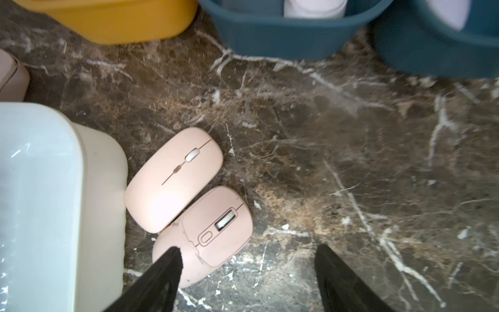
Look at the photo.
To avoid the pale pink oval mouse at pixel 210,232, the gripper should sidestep right.
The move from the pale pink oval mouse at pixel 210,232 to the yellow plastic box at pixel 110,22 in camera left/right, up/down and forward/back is 4 inches to the left, 7 inches up and 0 inches forward.
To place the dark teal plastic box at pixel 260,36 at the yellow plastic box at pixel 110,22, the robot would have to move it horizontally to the left in the image.
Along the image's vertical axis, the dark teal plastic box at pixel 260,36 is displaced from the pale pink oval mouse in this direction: up.
